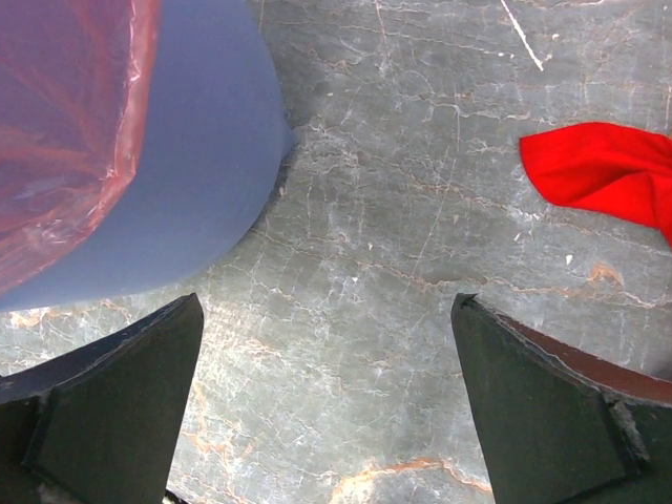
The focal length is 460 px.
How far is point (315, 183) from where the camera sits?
0.310 m

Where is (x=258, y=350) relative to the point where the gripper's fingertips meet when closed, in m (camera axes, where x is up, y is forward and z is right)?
(-0.050, 0.159, -0.049)

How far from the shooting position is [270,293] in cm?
31.0

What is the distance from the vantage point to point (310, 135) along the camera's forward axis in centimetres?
31.3

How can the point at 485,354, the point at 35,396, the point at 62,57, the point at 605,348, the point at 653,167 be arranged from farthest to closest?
the point at 605,348 > the point at 653,167 > the point at 485,354 > the point at 62,57 > the point at 35,396

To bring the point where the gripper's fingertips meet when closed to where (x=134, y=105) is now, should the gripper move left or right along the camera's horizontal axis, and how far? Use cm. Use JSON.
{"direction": "left", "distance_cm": 4.7}

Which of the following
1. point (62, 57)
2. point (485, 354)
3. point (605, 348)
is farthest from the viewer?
point (605, 348)

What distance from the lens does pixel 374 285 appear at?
298 mm

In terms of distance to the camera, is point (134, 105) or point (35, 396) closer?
point (35, 396)

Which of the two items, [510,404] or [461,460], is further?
[461,460]

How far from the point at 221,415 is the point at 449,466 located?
0.507ft

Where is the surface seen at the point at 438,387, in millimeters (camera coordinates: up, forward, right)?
(-86, 287, 65)

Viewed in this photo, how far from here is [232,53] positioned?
0.177 meters

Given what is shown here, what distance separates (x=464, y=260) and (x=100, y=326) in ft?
0.866

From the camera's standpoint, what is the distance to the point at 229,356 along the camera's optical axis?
312 millimetres

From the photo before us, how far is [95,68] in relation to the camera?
0.100m

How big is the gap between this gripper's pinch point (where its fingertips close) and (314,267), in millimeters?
157

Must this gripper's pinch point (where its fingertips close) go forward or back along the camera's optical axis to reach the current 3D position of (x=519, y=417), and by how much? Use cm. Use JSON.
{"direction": "back", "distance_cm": 5.1}

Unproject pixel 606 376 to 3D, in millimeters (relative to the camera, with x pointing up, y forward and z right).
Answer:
(-22, 81, 48)

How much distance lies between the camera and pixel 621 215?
265 millimetres

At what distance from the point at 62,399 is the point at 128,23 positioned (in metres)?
0.083

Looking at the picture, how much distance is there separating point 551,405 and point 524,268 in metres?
0.215

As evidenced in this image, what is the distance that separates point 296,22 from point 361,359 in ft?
0.781

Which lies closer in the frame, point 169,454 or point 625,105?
point 169,454

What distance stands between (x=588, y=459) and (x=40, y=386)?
91 mm

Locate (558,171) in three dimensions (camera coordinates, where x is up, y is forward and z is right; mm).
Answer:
(49, 275, 134)

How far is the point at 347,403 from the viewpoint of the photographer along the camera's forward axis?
0.972 feet
